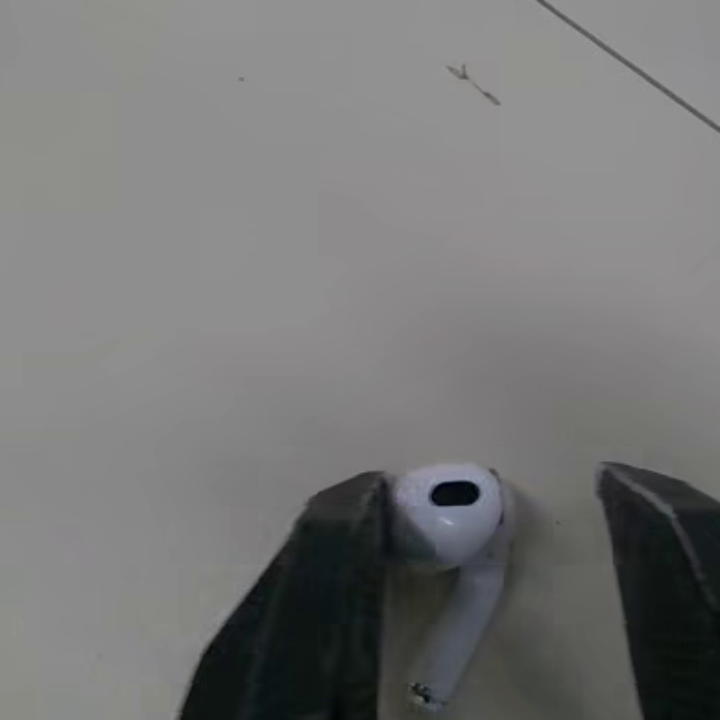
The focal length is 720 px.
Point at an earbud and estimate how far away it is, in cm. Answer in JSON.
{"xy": [455, 508], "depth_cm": 9.5}
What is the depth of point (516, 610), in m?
0.102
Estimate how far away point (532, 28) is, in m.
0.146
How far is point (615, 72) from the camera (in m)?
0.144
